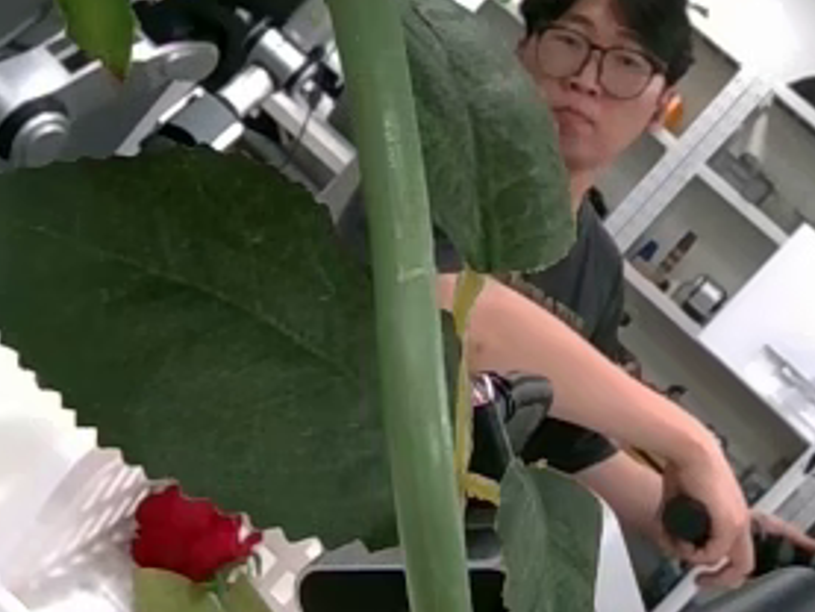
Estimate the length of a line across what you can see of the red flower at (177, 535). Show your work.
Actual size ≈ 6.7 cm
Edge pixels: (137, 516), (232, 561)
Apparent size = √((232 - 137)² + (561 - 516)²) = 105 px
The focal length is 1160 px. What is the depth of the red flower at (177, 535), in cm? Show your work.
Distance from the camera = focal length × actual size / apparent size = 1160 × 6.7 / 105 = 74.0 cm
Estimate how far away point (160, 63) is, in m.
2.066
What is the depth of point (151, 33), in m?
2.156
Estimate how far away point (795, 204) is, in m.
5.484
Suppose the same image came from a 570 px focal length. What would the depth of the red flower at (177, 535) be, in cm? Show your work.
Distance from the camera = focal length × actual size / apparent size = 570 × 6.7 / 105 = 36.4 cm
